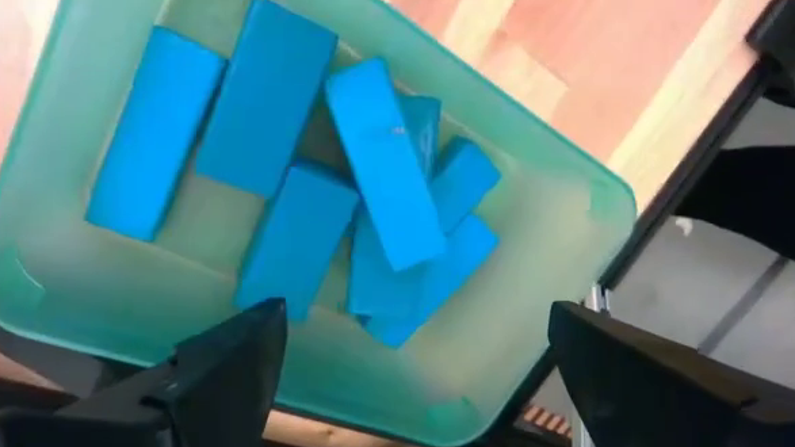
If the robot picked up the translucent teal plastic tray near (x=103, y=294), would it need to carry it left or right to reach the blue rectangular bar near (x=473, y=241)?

right

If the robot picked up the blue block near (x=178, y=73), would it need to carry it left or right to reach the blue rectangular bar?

right

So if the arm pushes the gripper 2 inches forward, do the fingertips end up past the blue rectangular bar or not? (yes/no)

no

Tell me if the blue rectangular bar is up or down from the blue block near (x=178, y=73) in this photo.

down

